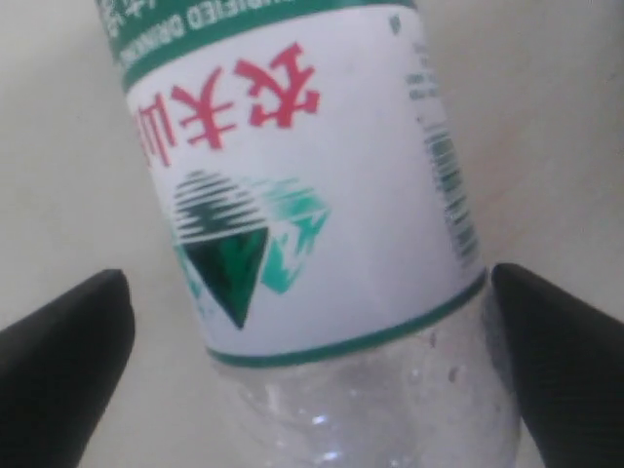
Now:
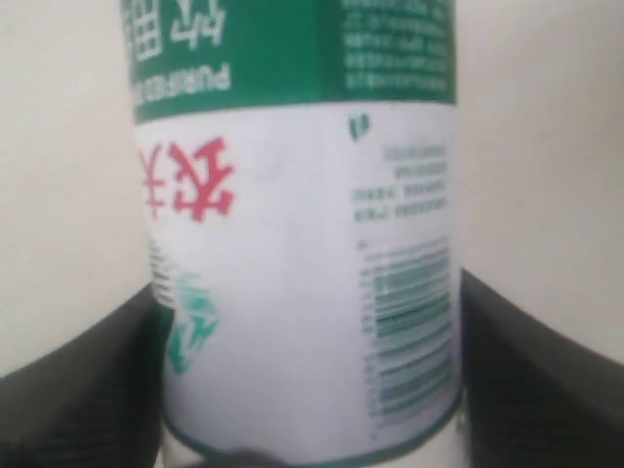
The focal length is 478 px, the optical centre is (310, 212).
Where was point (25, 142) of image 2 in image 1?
out of view
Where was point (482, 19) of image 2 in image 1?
out of view
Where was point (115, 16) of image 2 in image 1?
out of view
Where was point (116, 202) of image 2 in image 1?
out of view
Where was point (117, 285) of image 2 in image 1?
out of view
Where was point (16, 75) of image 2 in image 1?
out of view
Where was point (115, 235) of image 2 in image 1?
out of view
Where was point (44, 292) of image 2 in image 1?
out of view
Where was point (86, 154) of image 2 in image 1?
out of view
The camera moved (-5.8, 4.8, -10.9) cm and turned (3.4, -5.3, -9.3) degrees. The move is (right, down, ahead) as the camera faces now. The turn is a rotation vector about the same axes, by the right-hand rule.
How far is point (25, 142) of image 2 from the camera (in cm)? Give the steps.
Same point in image 1: out of view, so can't triangulate
Depth ≈ 26.7 cm
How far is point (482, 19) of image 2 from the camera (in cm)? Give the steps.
Same point in image 1: out of view, so can't triangulate
Depth ≈ 24.7 cm
